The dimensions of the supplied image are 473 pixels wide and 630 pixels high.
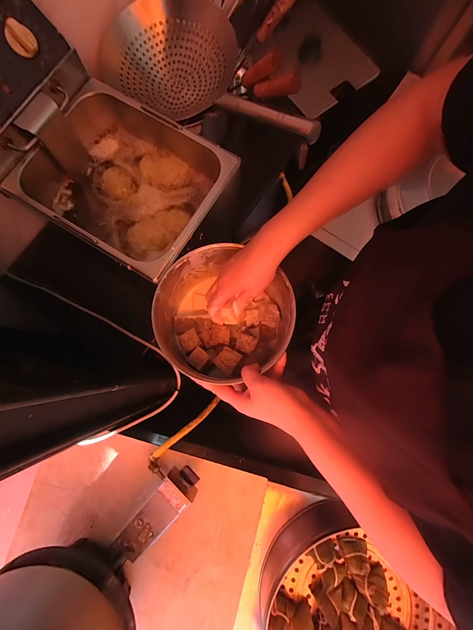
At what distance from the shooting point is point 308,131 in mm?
441

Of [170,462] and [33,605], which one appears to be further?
[170,462]

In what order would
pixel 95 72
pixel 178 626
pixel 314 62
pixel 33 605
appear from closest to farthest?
1. pixel 33 605
2. pixel 95 72
3. pixel 178 626
4. pixel 314 62

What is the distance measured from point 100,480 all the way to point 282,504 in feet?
1.63

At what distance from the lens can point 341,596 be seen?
0.63 meters

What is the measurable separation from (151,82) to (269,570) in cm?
118.7

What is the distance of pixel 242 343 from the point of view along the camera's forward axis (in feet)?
1.47

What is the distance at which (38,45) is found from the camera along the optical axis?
42.3 centimetres

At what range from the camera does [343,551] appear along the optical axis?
664 millimetres

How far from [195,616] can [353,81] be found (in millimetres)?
1509

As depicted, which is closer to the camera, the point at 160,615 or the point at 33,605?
the point at 33,605

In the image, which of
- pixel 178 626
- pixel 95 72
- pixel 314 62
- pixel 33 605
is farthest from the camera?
pixel 314 62

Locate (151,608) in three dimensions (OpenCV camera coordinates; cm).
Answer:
(-21.2, 73.3, 65.7)

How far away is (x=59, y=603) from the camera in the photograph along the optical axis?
1.397 feet

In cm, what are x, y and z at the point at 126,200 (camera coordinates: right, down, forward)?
(-22.1, -22.8, 54.8)

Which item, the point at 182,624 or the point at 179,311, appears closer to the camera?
the point at 179,311

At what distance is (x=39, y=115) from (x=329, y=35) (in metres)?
0.85

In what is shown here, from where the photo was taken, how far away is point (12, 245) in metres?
0.60

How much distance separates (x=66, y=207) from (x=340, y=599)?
1.06 meters

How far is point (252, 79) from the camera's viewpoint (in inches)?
18.99

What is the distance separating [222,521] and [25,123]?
934mm

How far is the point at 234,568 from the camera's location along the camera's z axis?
0.68 metres

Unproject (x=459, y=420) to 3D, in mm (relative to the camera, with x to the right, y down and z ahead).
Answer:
(140, 67, 172)
